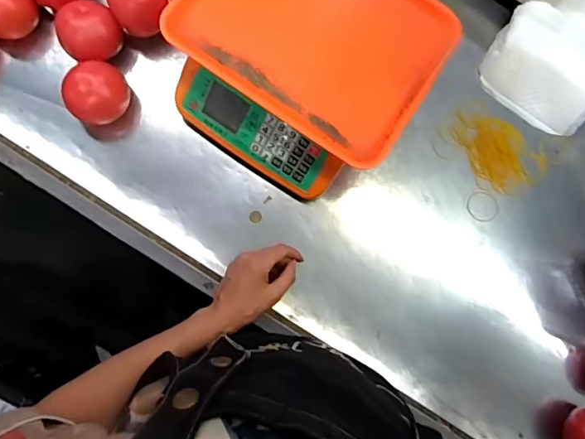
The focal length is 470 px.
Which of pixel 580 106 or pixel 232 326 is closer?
pixel 232 326

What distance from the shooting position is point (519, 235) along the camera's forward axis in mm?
720

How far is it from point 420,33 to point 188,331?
1.460 ft

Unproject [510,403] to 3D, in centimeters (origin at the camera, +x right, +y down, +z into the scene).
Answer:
(30.6, 25.8, 64.9)

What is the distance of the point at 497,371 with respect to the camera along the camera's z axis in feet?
2.160

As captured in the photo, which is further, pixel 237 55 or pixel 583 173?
pixel 583 173

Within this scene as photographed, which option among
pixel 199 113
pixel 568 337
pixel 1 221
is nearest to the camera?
pixel 199 113

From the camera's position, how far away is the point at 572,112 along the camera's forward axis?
2.145ft

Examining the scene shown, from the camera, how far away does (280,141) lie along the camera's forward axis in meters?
0.596

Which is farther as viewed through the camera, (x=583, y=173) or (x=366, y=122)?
(x=583, y=173)

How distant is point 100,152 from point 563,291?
0.700 meters

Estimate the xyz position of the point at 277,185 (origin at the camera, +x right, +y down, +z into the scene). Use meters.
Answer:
(-0.018, -0.046, 0.642)

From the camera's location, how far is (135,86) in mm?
677

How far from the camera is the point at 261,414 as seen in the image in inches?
11.50

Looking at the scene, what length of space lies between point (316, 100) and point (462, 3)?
1.130ft

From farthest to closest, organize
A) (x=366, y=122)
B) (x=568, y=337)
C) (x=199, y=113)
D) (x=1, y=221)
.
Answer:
(x=1, y=221)
(x=568, y=337)
(x=199, y=113)
(x=366, y=122)

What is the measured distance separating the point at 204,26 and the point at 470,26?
1.406 ft

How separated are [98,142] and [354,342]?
1.435ft

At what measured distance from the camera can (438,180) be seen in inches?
26.34

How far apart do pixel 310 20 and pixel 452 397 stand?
1.733 feet

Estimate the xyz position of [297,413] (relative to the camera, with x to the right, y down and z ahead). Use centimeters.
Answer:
(0.4, 12.2, 30.3)

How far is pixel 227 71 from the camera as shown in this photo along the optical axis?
1.778ft

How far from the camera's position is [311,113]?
1.802ft
